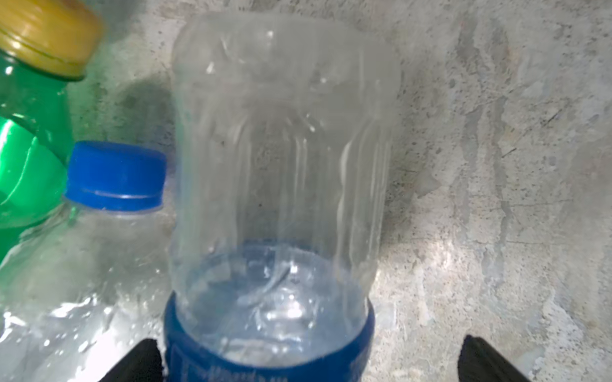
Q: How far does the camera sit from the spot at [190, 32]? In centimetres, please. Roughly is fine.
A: 13 centimetres
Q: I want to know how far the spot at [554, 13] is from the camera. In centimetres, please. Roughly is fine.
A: 11 centimetres
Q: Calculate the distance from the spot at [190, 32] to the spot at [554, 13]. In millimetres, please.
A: 130 millimetres
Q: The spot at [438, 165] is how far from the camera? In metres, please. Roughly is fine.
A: 0.13 metres
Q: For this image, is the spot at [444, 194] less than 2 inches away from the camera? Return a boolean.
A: False
